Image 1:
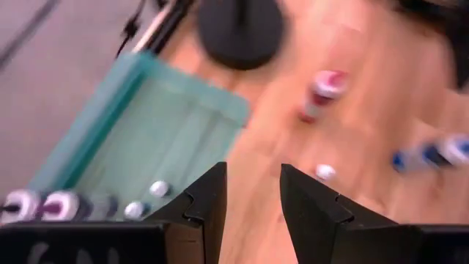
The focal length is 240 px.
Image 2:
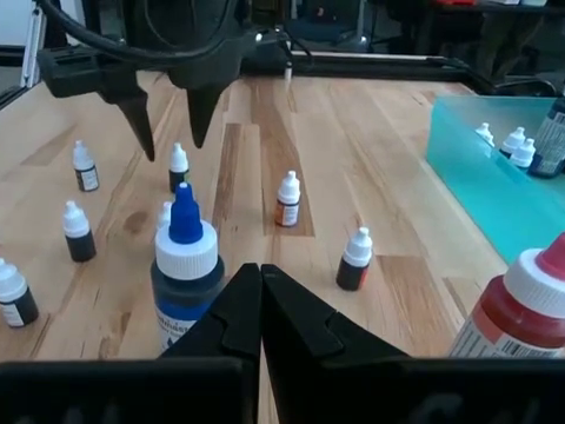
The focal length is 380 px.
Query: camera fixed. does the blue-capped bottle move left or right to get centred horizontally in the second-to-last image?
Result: left
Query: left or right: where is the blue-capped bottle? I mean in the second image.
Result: left
